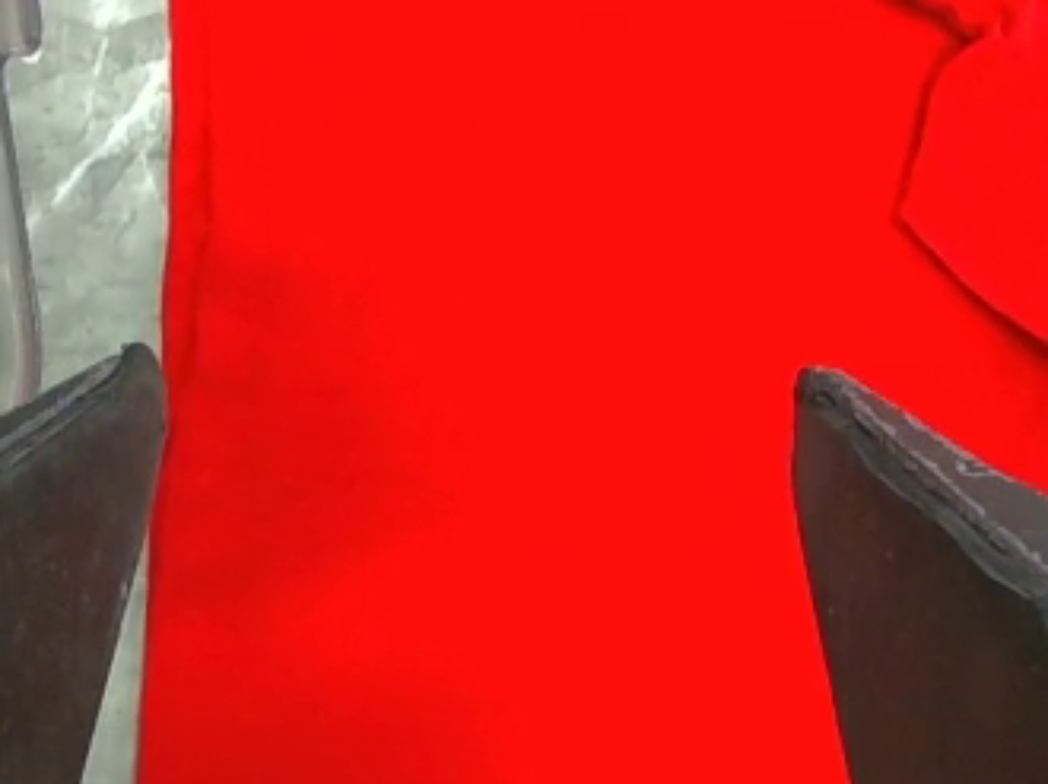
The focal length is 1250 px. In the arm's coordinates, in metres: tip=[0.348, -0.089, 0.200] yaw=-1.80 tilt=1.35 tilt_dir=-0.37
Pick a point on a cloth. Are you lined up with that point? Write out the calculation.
Cloth: at (614, 93)
Going straight down, the gripper lands at: (96, 592)
Gap right in the image ≈ 0.147 m
Gap up in the image ≈ 0.180 m
Image right, in the arm's axes = (cos(yaw), sin(yaw)) = (cos(-1.80), sin(-1.80)) = (-0.227, -0.974)
Image up, in the arm's axes = (-sin(yaw), cos(yaw)) = (0.974, -0.227)
Move = gap right · image right + gap up · image up = 0.147 · (-0.227, -0.974) + 0.180 · (0.974, -0.227) = (0.142, -0.184) m
Goal = tip + move = (0.348, -0.089) + (0.142, -0.184) = (0.490, -0.273) m
Length of the move = √(0.142² + (-0.184)²) = 0.232 m
Lined up (within 0.02 m)? 0.232 ≥ 0.02, so no
